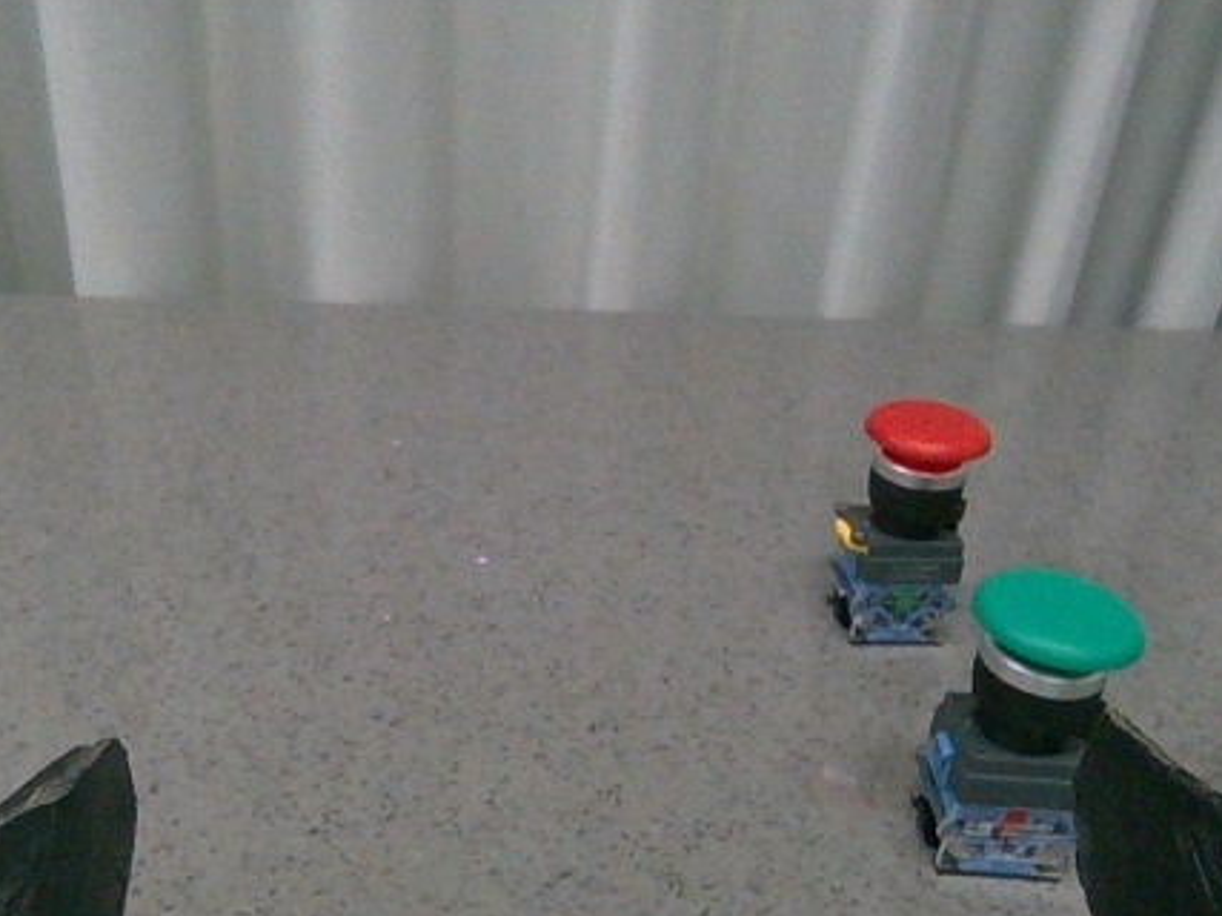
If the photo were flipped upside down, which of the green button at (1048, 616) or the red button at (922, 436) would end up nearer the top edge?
the green button

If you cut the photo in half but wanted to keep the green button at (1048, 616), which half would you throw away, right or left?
left

